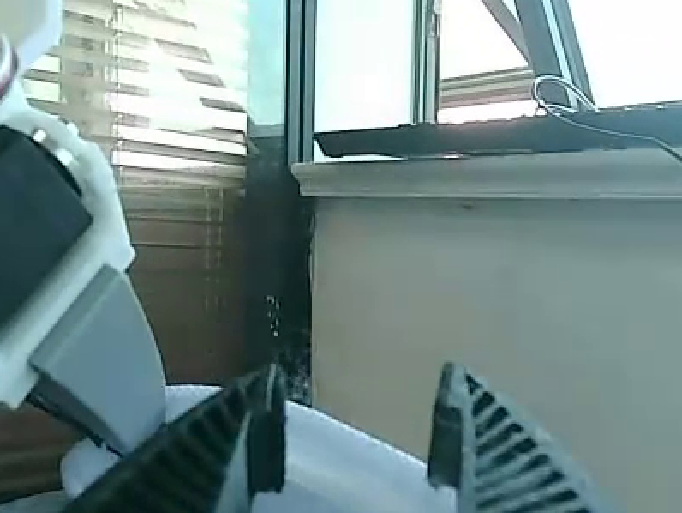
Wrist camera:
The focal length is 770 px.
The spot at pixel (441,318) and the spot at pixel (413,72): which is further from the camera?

the spot at pixel (413,72)

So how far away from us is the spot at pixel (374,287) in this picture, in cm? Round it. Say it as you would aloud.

sixty-nine centimetres

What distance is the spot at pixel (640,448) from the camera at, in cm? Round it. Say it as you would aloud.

fifty centimetres

